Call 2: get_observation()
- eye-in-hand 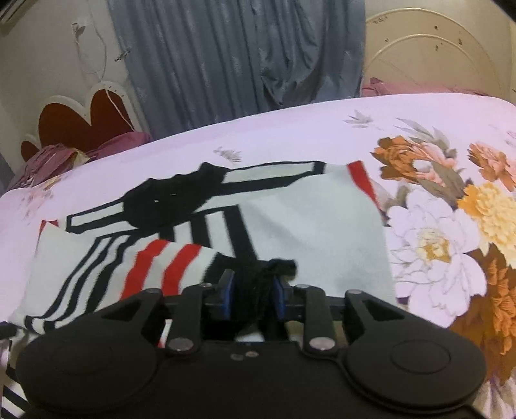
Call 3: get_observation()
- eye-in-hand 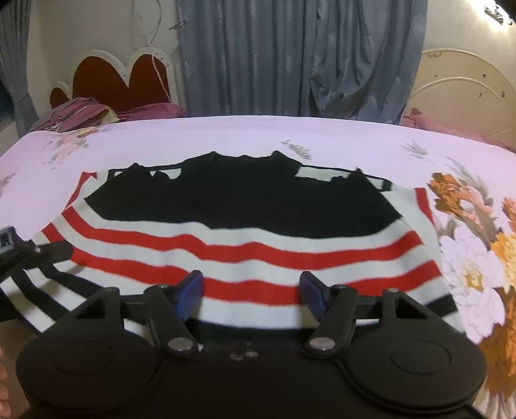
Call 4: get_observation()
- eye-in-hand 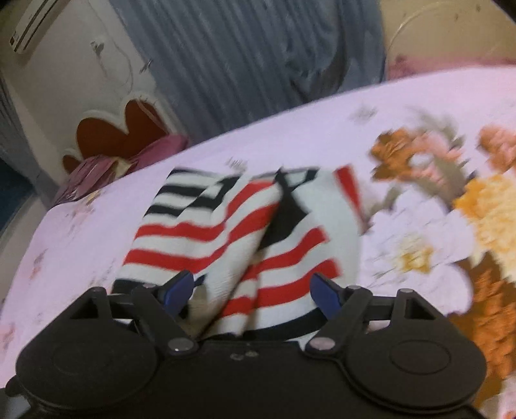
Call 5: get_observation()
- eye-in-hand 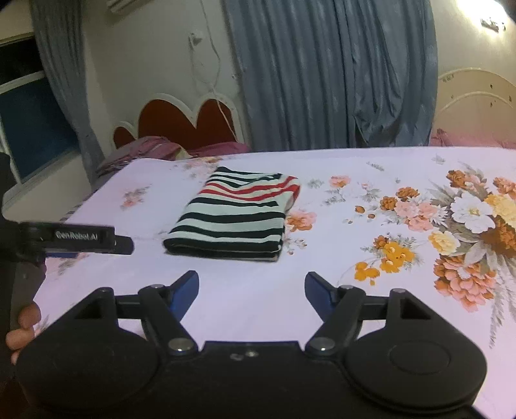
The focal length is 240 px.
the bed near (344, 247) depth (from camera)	34.5 centimeters
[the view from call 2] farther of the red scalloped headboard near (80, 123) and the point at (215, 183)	The red scalloped headboard near (80, 123)
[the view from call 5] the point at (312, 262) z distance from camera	33.5 centimeters
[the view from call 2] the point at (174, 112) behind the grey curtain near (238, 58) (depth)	20.1 centimeters
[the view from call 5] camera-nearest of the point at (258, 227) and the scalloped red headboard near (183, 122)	The point at (258, 227)
